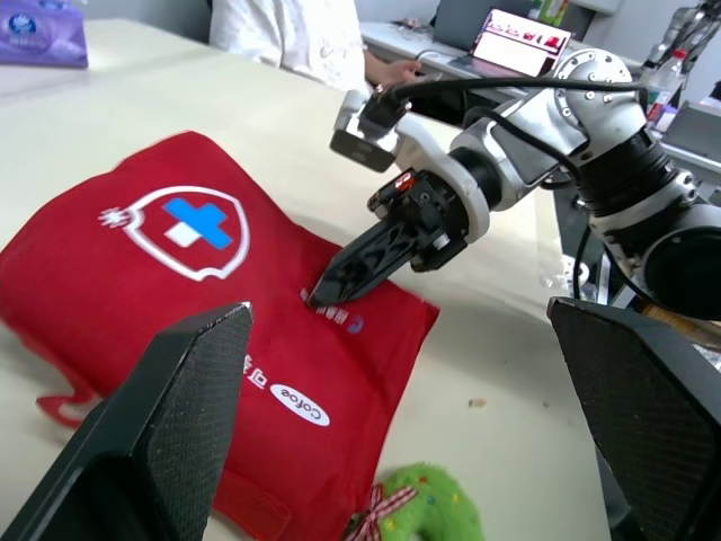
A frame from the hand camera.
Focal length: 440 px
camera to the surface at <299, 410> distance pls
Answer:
Around 0.204 meters.
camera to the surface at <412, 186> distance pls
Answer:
Around 0.257 meters.
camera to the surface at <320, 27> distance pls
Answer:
Around 1.059 meters.
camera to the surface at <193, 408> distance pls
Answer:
Around 0.071 meters.
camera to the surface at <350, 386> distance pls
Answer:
Around 0.232 meters.
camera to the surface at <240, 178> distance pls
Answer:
Around 0.266 meters.
